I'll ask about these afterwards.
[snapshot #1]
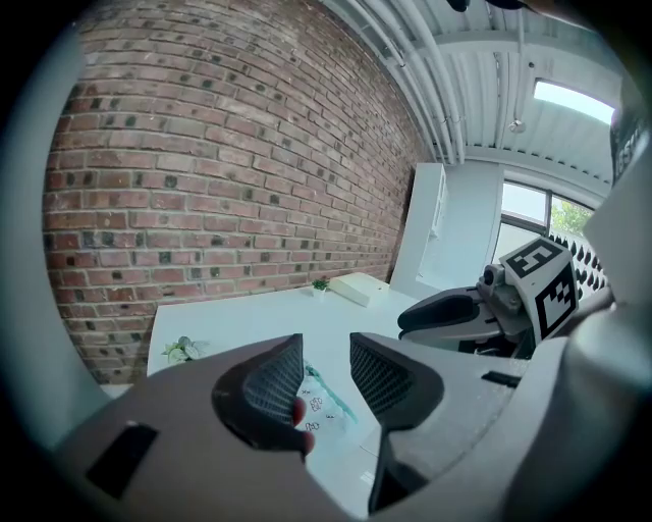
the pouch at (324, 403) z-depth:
237 millimeters.
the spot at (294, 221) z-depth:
670 millimeters.
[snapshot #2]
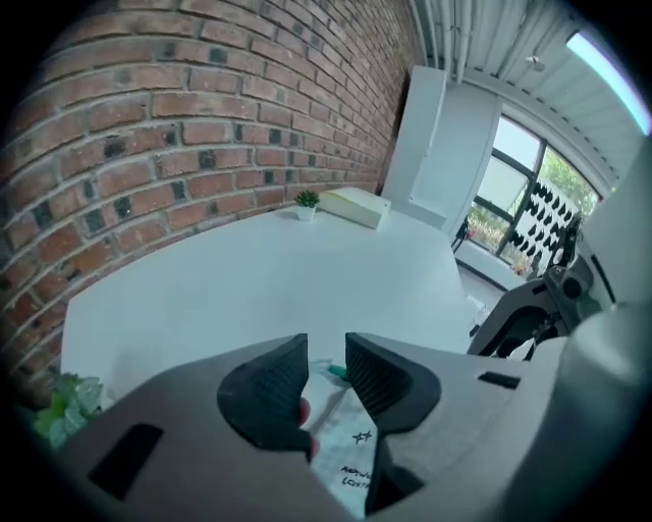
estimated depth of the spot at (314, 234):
405 millimeters.
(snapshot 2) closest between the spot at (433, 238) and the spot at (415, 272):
The spot at (415, 272).
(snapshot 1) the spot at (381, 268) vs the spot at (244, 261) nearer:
The spot at (244, 261).
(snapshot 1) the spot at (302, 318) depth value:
543 millimeters.
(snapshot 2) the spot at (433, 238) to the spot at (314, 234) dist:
525 millimeters.
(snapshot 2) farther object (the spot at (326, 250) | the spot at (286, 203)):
The spot at (286, 203).
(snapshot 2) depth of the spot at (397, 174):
1128 millimeters.
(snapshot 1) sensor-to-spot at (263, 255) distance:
611 millimeters.
